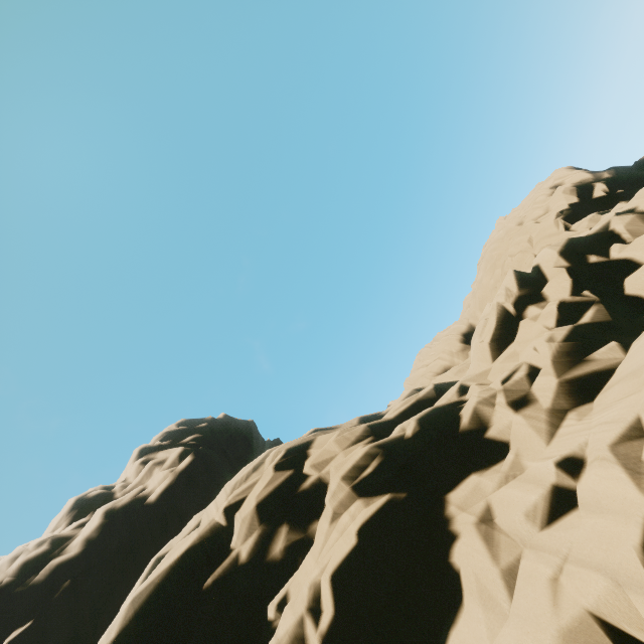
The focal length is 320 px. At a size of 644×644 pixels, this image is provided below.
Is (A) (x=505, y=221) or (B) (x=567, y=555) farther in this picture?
(A) (x=505, y=221)

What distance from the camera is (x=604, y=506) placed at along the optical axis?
6629 millimetres

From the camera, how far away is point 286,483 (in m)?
12.6

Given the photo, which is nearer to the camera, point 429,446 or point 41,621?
point 429,446

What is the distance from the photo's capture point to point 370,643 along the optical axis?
7.52 m

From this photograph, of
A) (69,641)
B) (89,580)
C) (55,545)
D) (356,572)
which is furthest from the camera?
(55,545)

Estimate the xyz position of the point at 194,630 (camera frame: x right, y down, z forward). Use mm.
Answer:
(-3870, 9376, 9789)

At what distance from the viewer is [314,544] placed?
32.6ft

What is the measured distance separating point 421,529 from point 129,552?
1006 inches

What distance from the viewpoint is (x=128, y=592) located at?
887 inches

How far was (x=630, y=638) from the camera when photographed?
5207mm

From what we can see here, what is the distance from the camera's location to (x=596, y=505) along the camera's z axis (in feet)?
22.2

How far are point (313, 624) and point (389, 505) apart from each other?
3375mm

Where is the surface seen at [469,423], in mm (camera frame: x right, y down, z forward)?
(4821, 3307, 10531)

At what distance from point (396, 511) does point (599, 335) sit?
345 inches

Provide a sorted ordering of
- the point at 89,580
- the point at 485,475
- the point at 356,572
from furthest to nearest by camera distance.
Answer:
the point at 89,580, the point at 485,475, the point at 356,572

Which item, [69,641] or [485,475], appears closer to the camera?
[485,475]

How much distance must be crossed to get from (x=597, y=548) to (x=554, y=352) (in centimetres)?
608

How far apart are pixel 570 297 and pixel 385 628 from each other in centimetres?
1271

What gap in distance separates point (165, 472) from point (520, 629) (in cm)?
3155

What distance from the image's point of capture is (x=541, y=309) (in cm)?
1309

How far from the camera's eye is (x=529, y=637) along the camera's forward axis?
572 centimetres

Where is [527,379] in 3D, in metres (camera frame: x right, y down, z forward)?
(6.73, 1.89, 10.52)
